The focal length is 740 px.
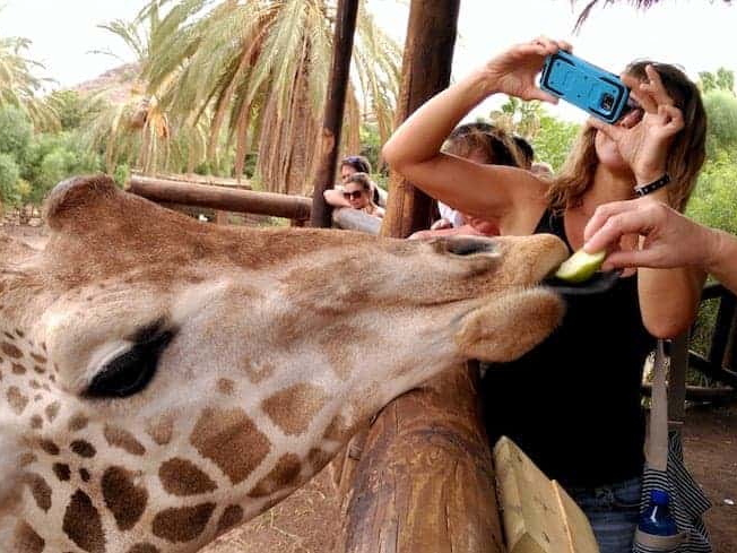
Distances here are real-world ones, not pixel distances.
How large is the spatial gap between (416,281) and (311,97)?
38.4 feet

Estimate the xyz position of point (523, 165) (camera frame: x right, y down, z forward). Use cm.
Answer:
(61, -43, 290)

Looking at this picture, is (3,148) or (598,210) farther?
(3,148)

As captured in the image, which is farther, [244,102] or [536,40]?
[244,102]

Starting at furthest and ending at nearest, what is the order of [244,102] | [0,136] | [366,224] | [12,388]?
[0,136]
[244,102]
[366,224]
[12,388]

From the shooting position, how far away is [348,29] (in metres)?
3.96

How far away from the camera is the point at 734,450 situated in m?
5.72

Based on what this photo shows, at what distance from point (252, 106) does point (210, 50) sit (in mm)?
1441

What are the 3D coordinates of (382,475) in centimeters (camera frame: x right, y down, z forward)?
(2, 35, 128)

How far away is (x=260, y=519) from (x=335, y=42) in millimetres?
2642

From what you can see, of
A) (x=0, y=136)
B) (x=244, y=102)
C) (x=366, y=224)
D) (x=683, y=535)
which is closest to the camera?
(x=683, y=535)

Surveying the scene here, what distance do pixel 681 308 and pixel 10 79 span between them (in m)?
33.5

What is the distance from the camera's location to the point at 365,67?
521 inches

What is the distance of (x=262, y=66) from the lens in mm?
12604

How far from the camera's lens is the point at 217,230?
1.30 meters

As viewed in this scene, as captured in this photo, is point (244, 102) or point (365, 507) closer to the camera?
point (365, 507)

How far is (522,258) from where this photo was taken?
50.5 inches

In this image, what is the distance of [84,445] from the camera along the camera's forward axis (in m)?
1.14

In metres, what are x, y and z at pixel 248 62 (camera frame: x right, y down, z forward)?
(-2.17, -3.84, 13.20)

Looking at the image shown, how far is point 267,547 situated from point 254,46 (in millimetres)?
10992

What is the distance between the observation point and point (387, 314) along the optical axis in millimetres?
1260

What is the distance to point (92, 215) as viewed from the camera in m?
1.25

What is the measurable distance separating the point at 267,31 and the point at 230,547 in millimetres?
10941
